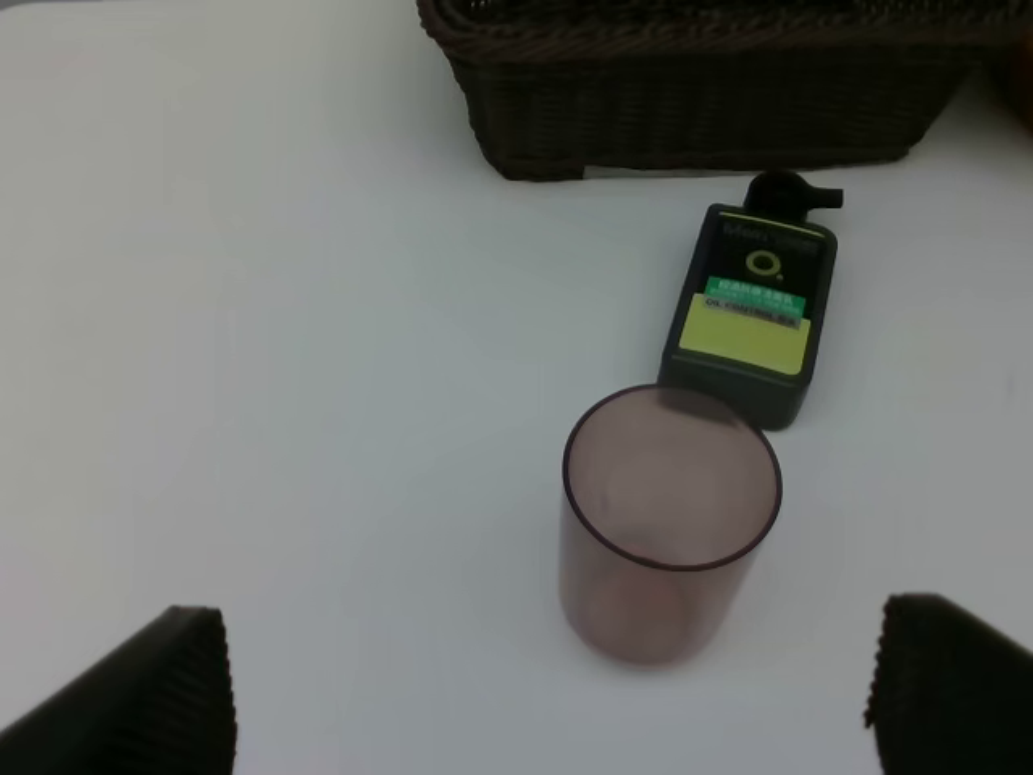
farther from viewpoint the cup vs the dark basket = dark basket
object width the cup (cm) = 6.3
